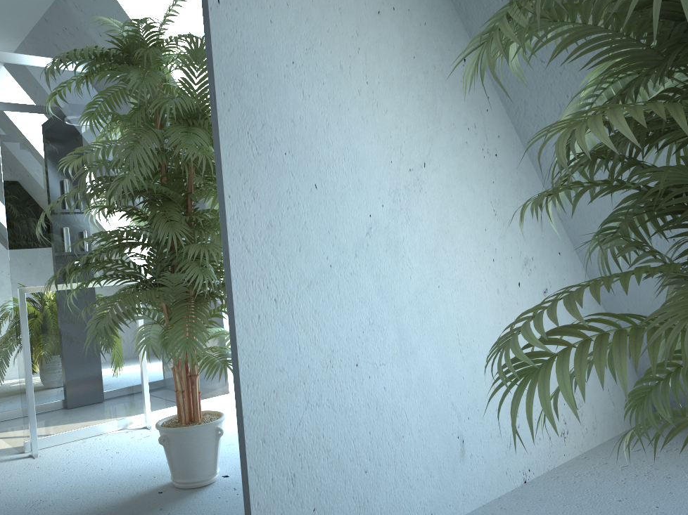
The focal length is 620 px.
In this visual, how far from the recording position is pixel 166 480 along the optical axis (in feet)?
4.65

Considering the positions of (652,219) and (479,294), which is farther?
(479,294)

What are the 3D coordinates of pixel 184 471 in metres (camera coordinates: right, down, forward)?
(-0.37, 0.50, 1.45)

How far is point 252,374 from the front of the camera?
156 cm

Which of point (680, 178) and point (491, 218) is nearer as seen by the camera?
point (680, 178)

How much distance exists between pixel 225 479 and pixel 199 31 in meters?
1.10

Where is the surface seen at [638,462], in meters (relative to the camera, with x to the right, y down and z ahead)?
(1.12, 0.78, 2.38)

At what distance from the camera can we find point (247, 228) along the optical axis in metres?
1.57

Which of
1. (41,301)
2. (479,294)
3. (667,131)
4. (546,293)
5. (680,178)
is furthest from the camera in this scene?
(546,293)

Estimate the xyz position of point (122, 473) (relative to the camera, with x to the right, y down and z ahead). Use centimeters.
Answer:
(-48, 47, 135)

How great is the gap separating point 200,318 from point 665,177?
1044 mm

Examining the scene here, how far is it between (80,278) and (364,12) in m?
1.15

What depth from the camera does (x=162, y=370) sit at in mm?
1426

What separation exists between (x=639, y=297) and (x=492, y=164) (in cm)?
89

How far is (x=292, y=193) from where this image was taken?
167 centimetres

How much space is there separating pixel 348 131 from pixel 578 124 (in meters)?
1.08

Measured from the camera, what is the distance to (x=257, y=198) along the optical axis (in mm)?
1598

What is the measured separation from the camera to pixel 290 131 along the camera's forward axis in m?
1.68

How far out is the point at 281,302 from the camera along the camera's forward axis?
1.63 m

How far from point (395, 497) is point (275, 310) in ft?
2.31

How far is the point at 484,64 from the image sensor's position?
4.33 ft

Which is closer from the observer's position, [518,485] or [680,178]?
[680,178]

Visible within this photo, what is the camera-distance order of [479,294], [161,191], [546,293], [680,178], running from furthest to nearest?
[546,293] > [479,294] > [161,191] > [680,178]
